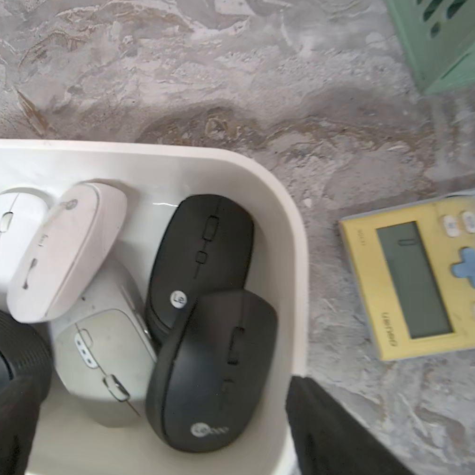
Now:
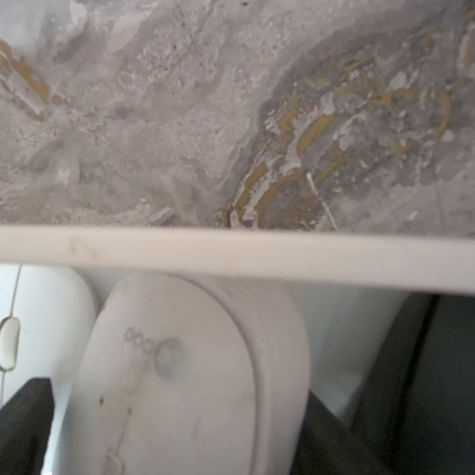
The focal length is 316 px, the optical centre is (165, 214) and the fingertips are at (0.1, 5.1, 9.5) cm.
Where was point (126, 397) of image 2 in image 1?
[51, 215]
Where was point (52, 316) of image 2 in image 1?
[28, 213]
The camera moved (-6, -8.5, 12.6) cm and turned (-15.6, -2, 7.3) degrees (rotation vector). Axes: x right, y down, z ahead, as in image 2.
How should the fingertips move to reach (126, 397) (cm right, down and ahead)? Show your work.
Same point in image 1: (51, 215)
Lens distortion: small
Corrected for the turn = (51, 215) rotated by (15.6, 2, -7.3) degrees = (56, 142)
Parallax in y = 142 - 397 = -255 px
Pixels from centre = 142 - 214 = -72 px
Depth = (focal length * move down - pixels from centre * move ahead) / parallax = (316 * (-8.5) - (-72) * 12.6) / (-255) = (-2686 - (-907.2)) / (-255) = -1778.8 / (-255) = 7.0 cm
Right of the camera ~ -0.9 cm
Down from the camera ~ 3.8 cm
From the fingertips = (right, down, depth) - fingertips = (-0.9, 3.8, 7.0) - (0.1, 5.1, 9.5) = (-1.0, -1.3, -2.5) cm
Between the fingers? no
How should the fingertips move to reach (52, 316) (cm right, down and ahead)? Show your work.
Same point in image 1: (28, 213)
Lens distortion: small
Corrected for the turn = (28, 213) rotated by (15.6, 2, -7.3) degrees = (32, 143)
Parallax in y = 143 - 316 = -173 px
Pixels from centre = 143 - 214 = -71 px
Depth = (focal length * move down - pixels from centre * move ahead) / parallax = (316 * (-8.5) - (-71) * 12.6) / (-173) = (-2686 - (-894.6)) / (-173) = -1791.4 / (-173) = 10.4 cm
Right of the camera ~ -3.7 cm
Down from the camera ~ 3.1 cm
From the fingertips = (right, down, depth) - fingertips = (-3.7, 3.1, 10.4) - (0.1, 5.1, 9.5) = (-3.8, -2.0, 0.9) cm
Between the fingers? no
